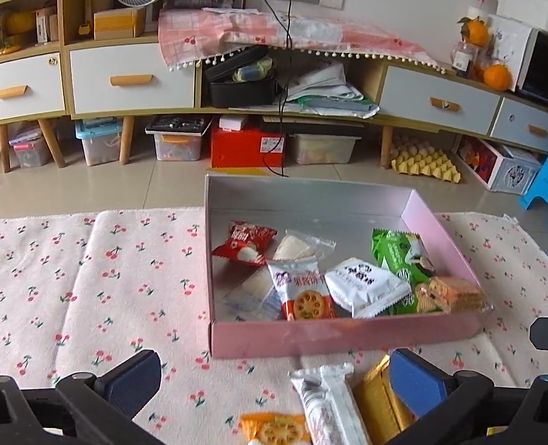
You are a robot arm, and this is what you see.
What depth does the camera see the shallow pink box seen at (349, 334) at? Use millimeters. Around 272 millimeters.
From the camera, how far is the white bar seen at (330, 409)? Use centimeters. The white bar seen at (330, 409) sits about 21.8 centimeters away.
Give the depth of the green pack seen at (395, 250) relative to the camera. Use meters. I'd estimate 0.338 meters.
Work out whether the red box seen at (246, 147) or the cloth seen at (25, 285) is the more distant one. The red box lies farther out.
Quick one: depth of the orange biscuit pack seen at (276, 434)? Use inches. The camera is 8.3 inches from the orange biscuit pack seen at (276, 434).
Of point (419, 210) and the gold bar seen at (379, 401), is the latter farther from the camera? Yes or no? No
